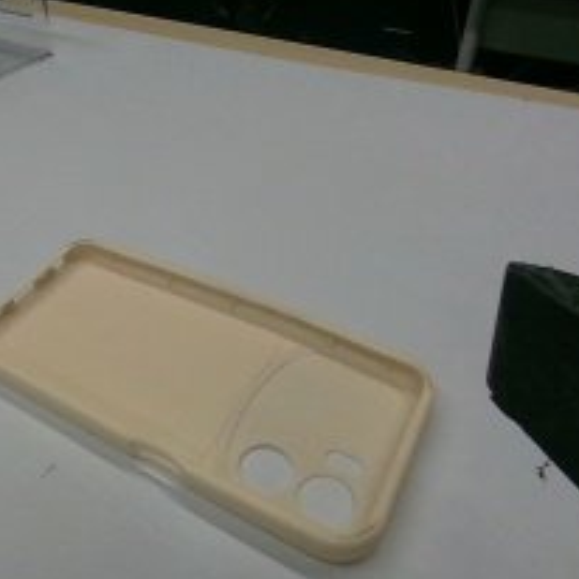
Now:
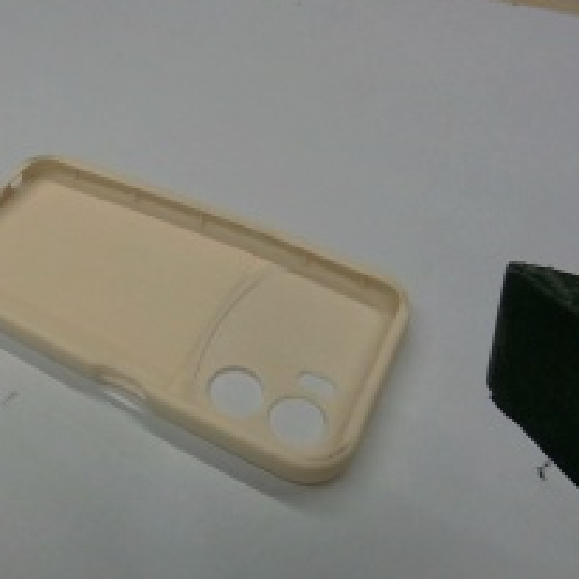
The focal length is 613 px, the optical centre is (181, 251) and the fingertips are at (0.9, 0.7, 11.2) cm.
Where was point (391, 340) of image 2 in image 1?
[416, 421]
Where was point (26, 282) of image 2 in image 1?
[66, 358]
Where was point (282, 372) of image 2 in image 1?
[311, 451]
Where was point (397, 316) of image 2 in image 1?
[422, 397]
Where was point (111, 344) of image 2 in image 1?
[146, 420]
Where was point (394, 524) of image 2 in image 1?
out of view
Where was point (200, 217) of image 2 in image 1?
[231, 300]
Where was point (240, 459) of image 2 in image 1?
[271, 536]
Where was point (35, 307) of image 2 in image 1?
[73, 383]
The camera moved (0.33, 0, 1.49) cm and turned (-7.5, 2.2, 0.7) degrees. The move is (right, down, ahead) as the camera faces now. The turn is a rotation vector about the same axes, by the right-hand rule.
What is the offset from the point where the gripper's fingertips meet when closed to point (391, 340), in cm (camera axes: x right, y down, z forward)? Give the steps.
In image 1: (416, 421)
Lens distortion: small
Without the rotation = (416, 421) rotated by (7.5, -2.2, -0.7) degrees = (385, 333)
Disparity in y = 333 - 340 = -7 px, too small to triangulate
Depth by eye: about 19.5 cm
Right of the camera = (x - centre x) * depth / focal length = (391 - 181) * 19.5 / 613 = 6.7 cm
Down from the camera = (y - centre y) * depth / focal length = (340 - 251) * 19.5 / 613 = 2.8 cm
From the fingertips = (right, down, depth) - fingertips = (6.7, 2.8, 19.5) - (0.9, 0.7, 11.2) = (5.8, 2.1, 8.3) cm
Would the fingertips close on that exact spot? no
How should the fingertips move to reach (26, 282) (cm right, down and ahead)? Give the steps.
In image 1: (66, 358)
Lens distortion: small
Without the rotation = (66, 358) rotated by (7.5, -2.2, -0.7) degrees = (44, 279)
Disparity in x = 44 - 26 = 18 px
Pixels from centre = 44 - 181 = -137 px
Depth = (focal length * move right - pixels from centre * move ahead) / disparity = (613 * 0.33 - (-137) * 1.49) / 18 = (202.29 - (-204.13)) / 18 = 406.42 / 18 = 22.6 cm
Right of the camera = (x - centre x) * depth / focal length = (26 - 181) * 22.6 / 613 = -5.7 cm
Down from the camera = (y - centre y) * depth / focal length = (282 - 251) * 22.6 / 613 = 1.1 cm
From the fingertips = (right, down, depth) - fingertips = (-5.7, 1.1, 22.6) - (0.9, 0.7, 11.2) = (-6.6, 0.4, 11.4) cm
Would the fingertips close on that exact spot? no
